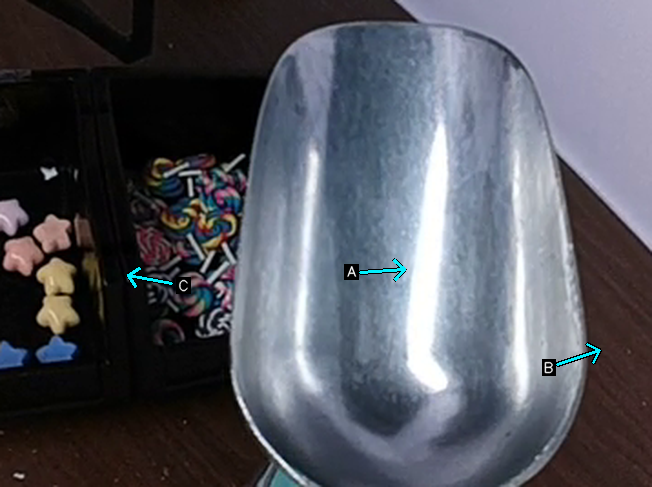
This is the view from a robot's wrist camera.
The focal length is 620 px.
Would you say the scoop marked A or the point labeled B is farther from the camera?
The point labeled B
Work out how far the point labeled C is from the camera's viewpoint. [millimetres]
Approximately 268 millimeters
